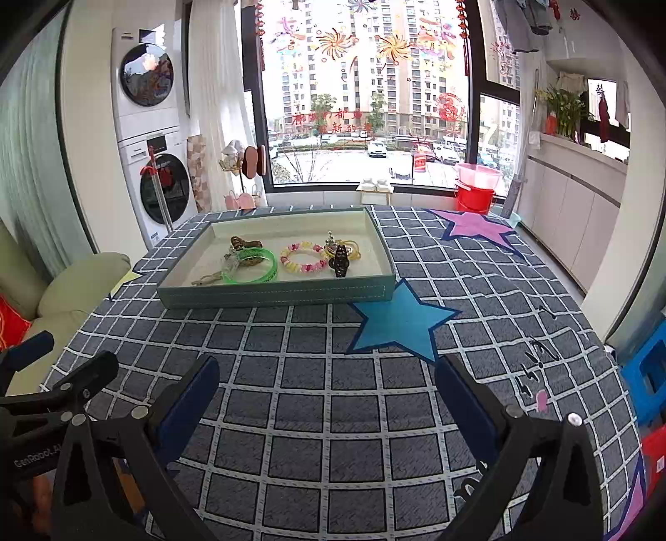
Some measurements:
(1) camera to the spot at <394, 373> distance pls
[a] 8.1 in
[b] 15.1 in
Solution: [a] 8.1 in
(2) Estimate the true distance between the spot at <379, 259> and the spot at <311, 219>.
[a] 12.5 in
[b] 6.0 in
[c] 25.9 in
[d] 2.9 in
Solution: [b] 6.0 in
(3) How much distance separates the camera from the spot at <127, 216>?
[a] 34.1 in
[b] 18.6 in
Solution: [a] 34.1 in
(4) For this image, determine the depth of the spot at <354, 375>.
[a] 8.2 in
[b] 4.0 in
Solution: [a] 8.2 in
